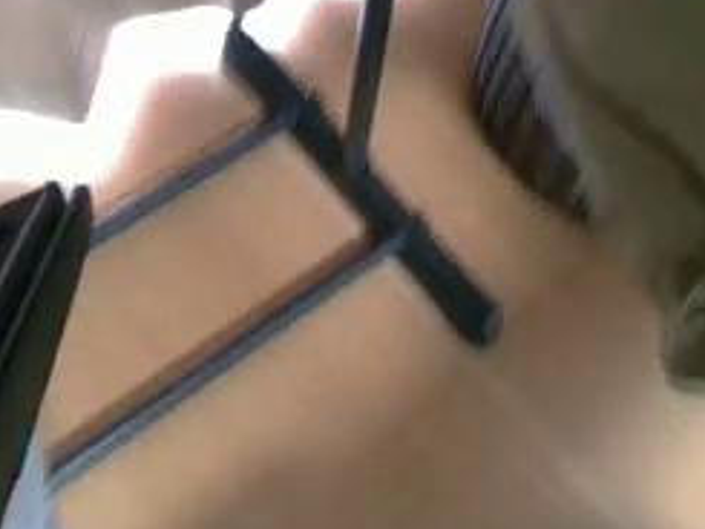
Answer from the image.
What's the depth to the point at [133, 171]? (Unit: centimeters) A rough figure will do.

87 cm

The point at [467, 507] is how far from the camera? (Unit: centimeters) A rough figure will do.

79 cm

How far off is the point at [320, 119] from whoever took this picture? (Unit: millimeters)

883 mm

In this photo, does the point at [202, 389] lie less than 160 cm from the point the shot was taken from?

Yes

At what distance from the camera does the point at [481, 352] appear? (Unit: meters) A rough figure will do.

0.84 m

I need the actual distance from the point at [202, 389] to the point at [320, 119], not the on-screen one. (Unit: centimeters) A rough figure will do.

28 cm

